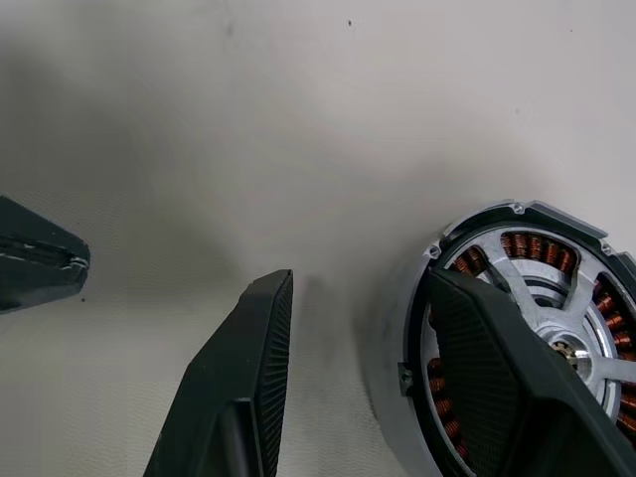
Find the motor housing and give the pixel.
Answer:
[550, 316]

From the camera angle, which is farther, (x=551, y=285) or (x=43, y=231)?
(x=551, y=285)

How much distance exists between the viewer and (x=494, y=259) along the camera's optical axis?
0.350ft

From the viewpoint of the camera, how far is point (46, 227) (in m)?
0.073

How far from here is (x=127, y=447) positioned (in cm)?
9.7

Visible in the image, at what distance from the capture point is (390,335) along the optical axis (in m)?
0.120

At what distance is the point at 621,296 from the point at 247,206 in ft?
0.367

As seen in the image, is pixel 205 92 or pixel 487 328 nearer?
pixel 487 328

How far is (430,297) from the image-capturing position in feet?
0.305

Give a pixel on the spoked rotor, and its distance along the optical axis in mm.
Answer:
(571,338), 104 mm

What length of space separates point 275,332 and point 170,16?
11.7 cm

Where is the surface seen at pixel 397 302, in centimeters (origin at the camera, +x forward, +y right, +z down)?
(12.1, 2.6, 2.0)

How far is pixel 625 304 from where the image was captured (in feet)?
0.361

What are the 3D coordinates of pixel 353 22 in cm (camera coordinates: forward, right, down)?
(15.2, 1.6, -8.4)

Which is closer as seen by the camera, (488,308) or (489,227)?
(488,308)

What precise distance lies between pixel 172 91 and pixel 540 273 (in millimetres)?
125

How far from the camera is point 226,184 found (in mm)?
122

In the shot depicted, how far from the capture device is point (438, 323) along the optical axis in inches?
3.52

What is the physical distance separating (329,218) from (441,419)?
2.59 inches
